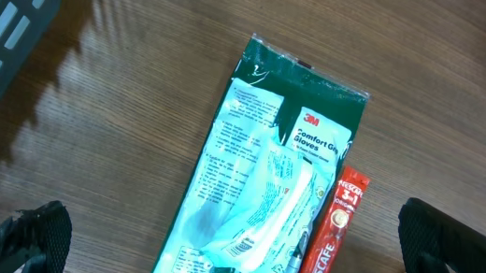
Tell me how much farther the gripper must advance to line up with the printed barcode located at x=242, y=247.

9.7 centimetres

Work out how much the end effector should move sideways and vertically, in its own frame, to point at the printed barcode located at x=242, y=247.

right by 0.1 centimetres; down by 13.1 centimetres

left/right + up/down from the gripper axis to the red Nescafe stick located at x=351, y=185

right by 11.0 centimetres; down by 12.8 centimetres

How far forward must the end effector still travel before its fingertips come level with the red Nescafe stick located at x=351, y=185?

16.8 centimetres

